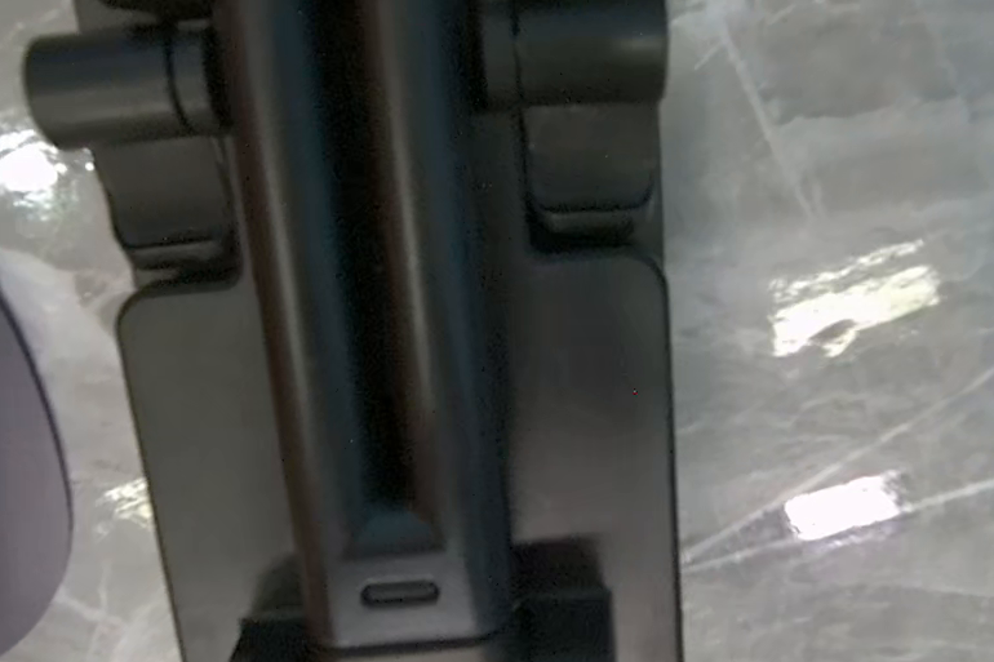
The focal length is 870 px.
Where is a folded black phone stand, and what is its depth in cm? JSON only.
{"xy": [391, 285], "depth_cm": 10.2}
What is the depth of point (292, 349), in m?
0.103
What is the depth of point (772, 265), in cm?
12.6
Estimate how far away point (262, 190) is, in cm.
9.8
